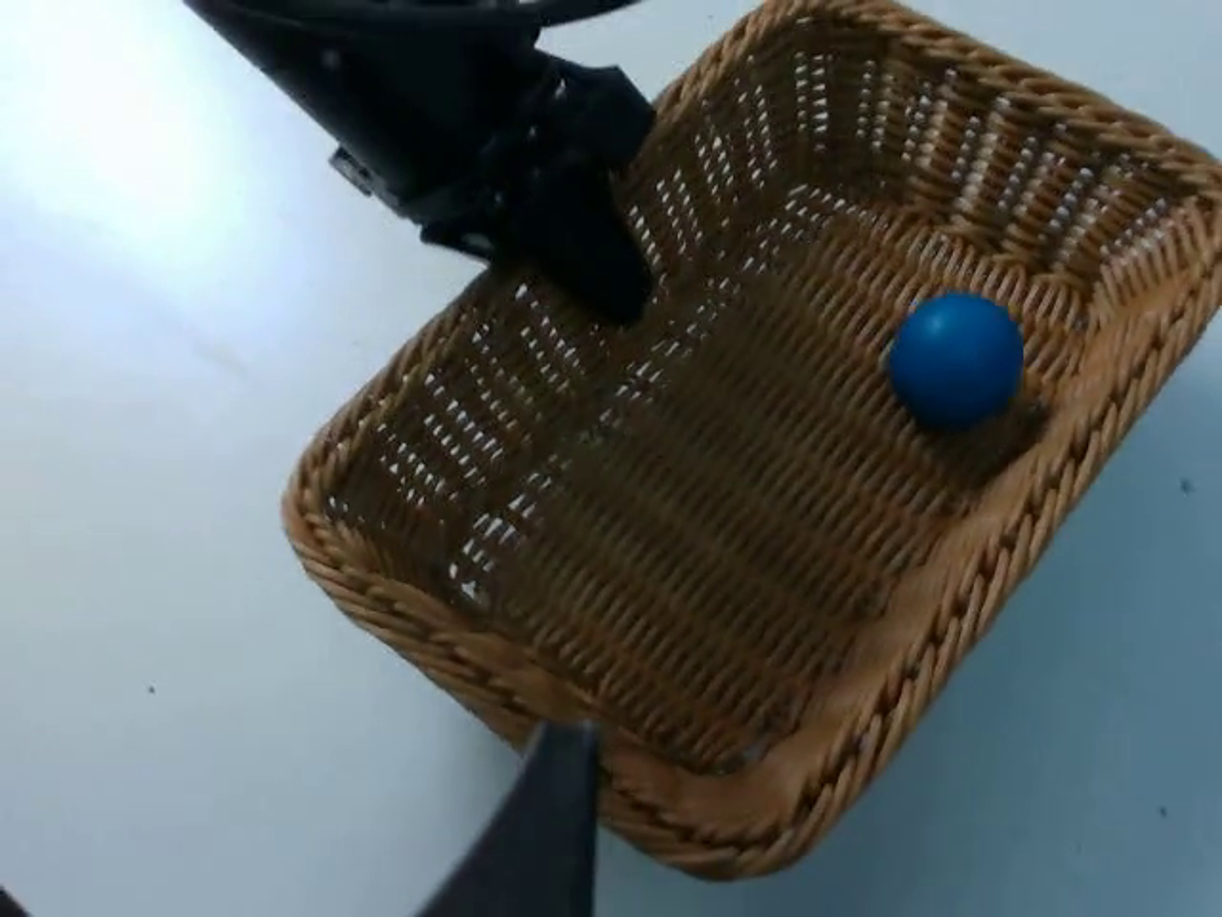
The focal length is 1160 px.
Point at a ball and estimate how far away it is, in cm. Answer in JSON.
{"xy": [957, 356], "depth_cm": 41.1}
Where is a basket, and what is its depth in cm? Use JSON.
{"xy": [440, 631], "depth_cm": 31.2}
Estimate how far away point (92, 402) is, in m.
0.466
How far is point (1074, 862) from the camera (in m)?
0.379
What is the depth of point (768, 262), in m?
0.471
